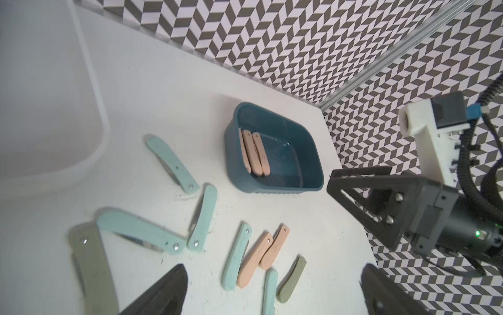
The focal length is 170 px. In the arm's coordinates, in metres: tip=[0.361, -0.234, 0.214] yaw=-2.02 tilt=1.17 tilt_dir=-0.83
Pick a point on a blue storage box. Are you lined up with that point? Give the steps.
Blue storage box: pixel (296, 176)
Where the gripper would land if it went straight down: (164, 278)
Error right in the image: about 0.268 m
Error up in the image: about 0.231 m
Image right, in the arm's axes = (cos(yaw), sin(yaw)) = (cos(-2.02), sin(-2.02)) = (-0.434, -0.901)
Image up, in the arm's axes = (-sin(yaw), cos(yaw)) = (0.901, -0.434)
Move = error right * image right + error up * image up = 0.268 * (-0.434, -0.901) + 0.231 * (0.901, -0.434) = (0.092, -0.342) m
Target = tip + move = (0.361, -0.234) + (0.092, -0.342) = (0.453, -0.576) m
Length of the move = sqrt(0.092^2 + (-0.342)^2) = 0.354 m
Lined up (within 0.02 m)? 0.354 >= 0.02, so no
